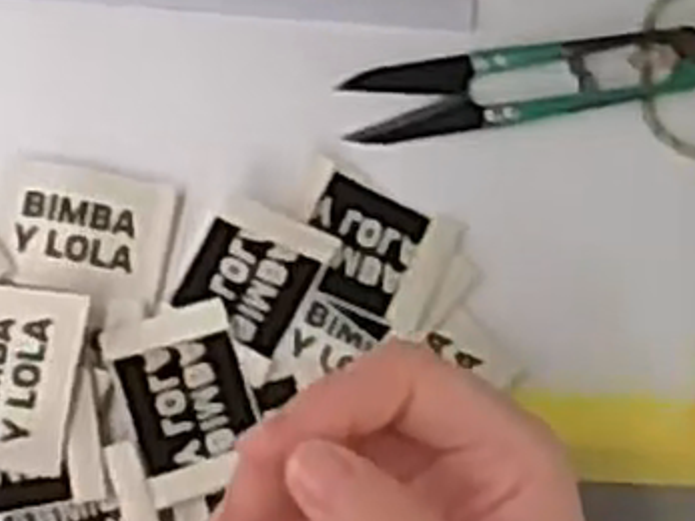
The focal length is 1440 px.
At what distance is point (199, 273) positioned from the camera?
1.288 feet

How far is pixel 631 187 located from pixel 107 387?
15.9 cm

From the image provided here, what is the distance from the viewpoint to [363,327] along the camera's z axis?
395 mm

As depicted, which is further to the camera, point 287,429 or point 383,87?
point 383,87

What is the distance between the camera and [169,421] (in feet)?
1.254

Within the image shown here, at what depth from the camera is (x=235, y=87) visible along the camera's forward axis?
401mm

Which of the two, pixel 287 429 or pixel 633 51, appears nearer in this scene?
pixel 287 429

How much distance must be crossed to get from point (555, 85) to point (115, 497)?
0.167 metres

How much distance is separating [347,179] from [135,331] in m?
0.072

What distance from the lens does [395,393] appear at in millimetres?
316

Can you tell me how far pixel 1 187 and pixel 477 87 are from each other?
0.135m

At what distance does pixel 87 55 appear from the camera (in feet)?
1.295

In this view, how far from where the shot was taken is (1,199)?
1.272ft

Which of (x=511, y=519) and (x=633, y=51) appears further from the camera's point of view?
(x=633, y=51)

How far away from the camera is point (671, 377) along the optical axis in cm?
41.3

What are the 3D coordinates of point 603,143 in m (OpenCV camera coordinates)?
(0.073, -0.034, 0.416)

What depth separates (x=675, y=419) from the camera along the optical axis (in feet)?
1.354

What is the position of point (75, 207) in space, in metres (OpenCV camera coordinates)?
(-0.074, -0.014, 0.389)

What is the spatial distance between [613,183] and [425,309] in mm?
68

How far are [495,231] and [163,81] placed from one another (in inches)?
4.03

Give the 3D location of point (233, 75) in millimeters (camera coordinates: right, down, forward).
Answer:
(-32, -52, 402)
